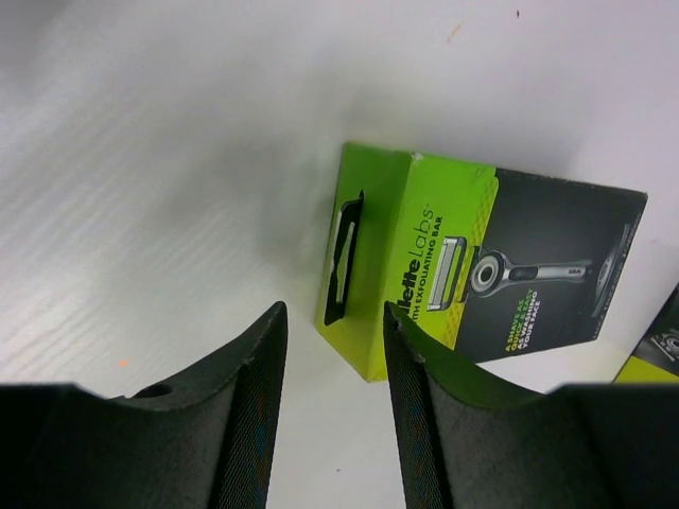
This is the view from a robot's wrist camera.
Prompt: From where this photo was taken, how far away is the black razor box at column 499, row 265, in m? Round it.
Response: Roughly 0.19 m.

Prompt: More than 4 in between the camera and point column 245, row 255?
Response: Yes.

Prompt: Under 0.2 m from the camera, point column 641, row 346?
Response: No.

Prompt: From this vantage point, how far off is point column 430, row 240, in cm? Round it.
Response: Maybe 16 cm.

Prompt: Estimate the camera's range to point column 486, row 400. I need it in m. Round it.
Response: That's 0.07 m.

